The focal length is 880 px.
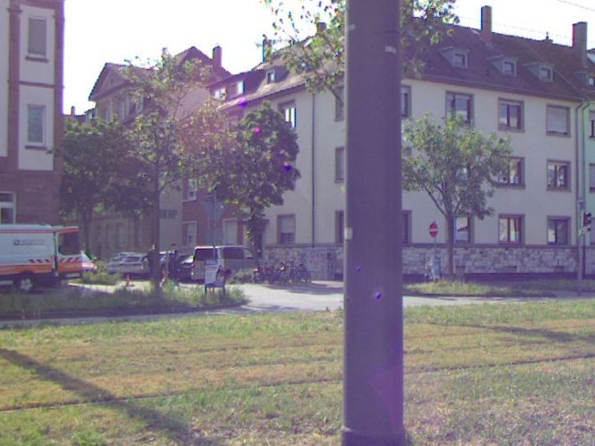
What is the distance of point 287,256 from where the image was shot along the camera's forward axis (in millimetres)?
50069

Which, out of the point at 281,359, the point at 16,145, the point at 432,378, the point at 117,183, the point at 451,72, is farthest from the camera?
the point at 117,183

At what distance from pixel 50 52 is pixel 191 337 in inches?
1035

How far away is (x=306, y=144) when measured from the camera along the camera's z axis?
48.3 metres

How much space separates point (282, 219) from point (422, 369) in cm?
4164

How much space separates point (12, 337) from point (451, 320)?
7253mm

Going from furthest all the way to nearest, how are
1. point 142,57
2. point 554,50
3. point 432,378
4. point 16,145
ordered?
point 554,50 → point 16,145 → point 142,57 → point 432,378

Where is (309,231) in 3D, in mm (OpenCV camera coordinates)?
(682, 460, 47819)

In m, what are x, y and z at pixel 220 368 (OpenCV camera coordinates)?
(-0.81, 1.49, 9.46)

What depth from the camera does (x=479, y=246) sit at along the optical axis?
4795cm

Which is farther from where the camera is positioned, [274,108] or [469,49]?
[469,49]

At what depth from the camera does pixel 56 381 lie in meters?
8.65

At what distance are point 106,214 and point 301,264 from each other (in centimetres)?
3875

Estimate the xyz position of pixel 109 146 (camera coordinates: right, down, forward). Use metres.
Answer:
(-6.37, -2.51, 30.47)

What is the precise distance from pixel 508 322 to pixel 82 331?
23.0 feet

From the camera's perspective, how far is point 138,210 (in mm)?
66614

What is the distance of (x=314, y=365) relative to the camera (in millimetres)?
9617

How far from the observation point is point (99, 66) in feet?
253

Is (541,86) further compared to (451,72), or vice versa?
(541,86)

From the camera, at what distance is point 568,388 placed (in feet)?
24.8

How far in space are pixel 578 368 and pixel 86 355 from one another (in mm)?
5752

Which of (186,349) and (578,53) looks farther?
(578,53)

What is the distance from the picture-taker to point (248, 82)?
56.4 metres
